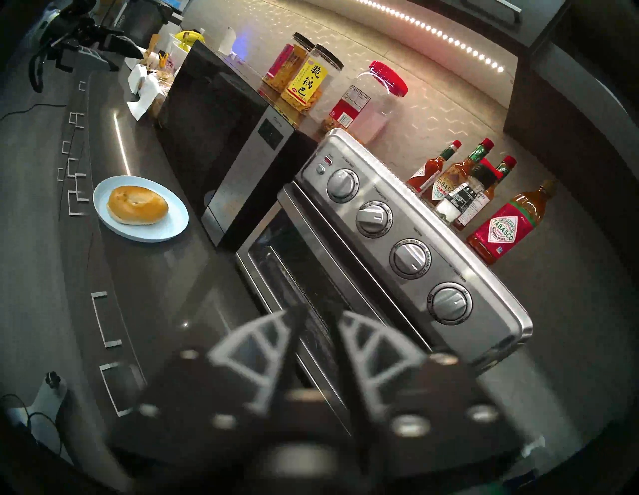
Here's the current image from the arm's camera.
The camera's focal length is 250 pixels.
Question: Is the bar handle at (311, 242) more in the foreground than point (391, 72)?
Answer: Yes.

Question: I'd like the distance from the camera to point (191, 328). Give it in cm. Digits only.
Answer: 35.8

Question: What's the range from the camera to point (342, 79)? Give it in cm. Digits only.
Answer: 77.0

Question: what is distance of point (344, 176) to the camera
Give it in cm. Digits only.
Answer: 33.7

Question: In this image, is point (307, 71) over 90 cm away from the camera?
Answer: No.

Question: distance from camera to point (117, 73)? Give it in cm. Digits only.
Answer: 79.9

